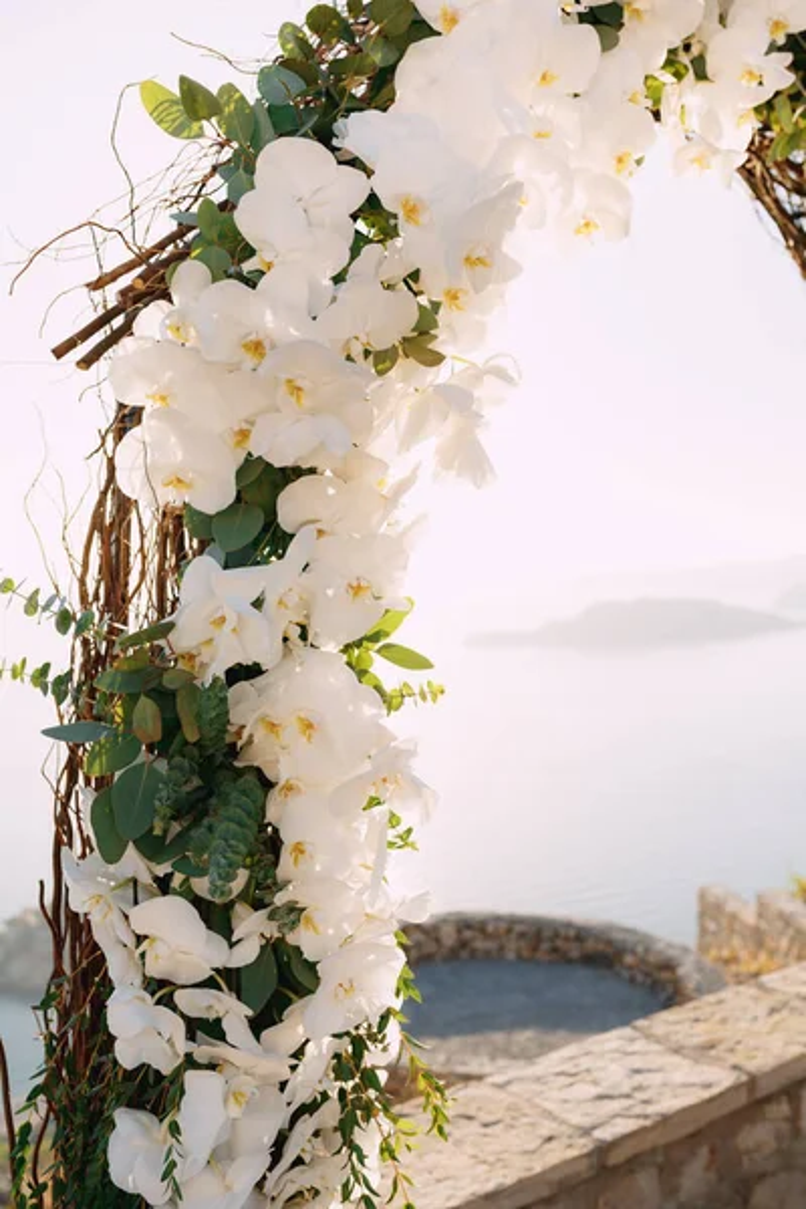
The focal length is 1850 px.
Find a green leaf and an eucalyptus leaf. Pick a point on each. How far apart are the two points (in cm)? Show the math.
Green leaf: pixel (136, 798), depth ≈ 129.4 cm
Eucalyptus leaf: pixel (107, 829), depth ≈ 130.5 cm
Offset across the image ≈ 3.1 cm
Depth offset = 130.5 - 129.4 = 1.1 cm
Total distance = √(offset across the image² + depth offset²) = √(3.1² + 1.1²) = 3.3 cm
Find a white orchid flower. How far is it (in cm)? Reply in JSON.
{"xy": [307, 720], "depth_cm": 130.8}
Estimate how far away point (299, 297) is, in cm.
128.5
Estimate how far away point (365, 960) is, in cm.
134.1
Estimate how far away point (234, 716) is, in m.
1.318
